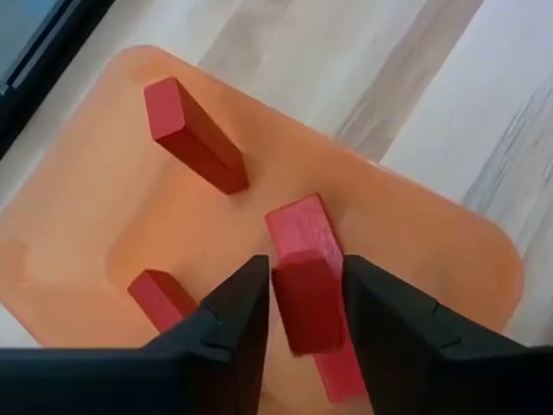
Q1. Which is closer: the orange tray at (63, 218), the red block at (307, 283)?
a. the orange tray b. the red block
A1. b

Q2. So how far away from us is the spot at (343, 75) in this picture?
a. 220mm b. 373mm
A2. a

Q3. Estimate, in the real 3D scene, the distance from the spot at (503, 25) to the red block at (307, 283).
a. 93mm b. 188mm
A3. b

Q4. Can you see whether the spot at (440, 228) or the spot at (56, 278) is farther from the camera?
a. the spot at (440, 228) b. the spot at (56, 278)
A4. b

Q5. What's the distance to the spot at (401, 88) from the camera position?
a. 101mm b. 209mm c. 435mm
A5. b

